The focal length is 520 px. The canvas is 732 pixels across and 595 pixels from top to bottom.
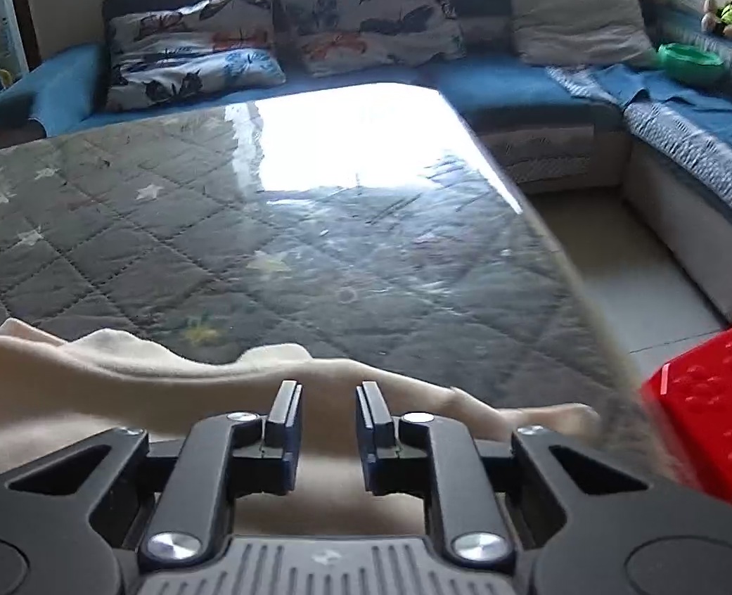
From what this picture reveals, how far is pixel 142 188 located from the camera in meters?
0.370

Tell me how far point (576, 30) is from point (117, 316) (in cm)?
200.1

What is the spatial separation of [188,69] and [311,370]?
160.2 centimetres

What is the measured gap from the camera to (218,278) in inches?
11.03

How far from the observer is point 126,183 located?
380 millimetres

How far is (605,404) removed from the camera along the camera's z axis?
0.204 meters

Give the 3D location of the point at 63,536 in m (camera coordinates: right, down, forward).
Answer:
(-0.038, 0.032, 0.054)

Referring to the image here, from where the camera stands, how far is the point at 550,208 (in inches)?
62.06

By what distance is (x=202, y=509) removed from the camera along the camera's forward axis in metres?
0.065

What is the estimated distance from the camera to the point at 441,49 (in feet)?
5.556

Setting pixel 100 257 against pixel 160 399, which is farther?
pixel 100 257

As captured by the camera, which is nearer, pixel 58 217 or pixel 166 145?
pixel 58 217

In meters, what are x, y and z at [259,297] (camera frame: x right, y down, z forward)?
(-0.055, 0.000, 0.268)

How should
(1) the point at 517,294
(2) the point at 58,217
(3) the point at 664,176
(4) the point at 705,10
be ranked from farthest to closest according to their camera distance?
(4) the point at 705,10, (3) the point at 664,176, (2) the point at 58,217, (1) the point at 517,294

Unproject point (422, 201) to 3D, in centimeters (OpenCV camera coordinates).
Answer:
(3.7, -6.2, 33.2)

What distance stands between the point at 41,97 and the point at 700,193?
1.801 m

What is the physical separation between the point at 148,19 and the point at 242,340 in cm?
179.3

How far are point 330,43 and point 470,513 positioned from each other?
71.72 inches

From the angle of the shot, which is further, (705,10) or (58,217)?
(705,10)

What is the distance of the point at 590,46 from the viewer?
1.649 m

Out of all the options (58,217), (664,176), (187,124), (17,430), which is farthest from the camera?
(664,176)

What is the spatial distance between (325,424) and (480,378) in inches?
3.46

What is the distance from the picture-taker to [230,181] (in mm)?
368
